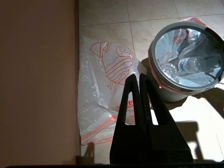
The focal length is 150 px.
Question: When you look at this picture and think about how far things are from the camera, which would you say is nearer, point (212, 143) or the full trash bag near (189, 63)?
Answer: full trash bag near (189, 63)

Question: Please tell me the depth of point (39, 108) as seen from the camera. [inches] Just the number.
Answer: 12.4

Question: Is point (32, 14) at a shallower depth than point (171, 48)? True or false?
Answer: True

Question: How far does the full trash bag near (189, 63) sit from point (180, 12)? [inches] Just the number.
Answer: 23.1

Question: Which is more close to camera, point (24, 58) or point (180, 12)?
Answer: point (24, 58)

